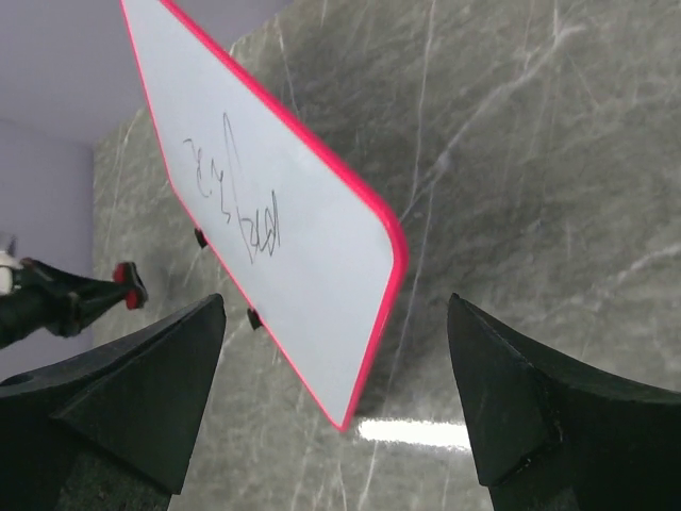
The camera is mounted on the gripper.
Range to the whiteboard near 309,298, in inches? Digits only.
12.6
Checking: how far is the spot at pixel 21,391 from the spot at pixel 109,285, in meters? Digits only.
0.596
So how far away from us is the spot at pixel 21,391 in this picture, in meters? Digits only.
0.066
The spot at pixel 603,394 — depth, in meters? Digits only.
0.063
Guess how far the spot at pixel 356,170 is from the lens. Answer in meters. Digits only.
0.451
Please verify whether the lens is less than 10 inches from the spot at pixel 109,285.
No.
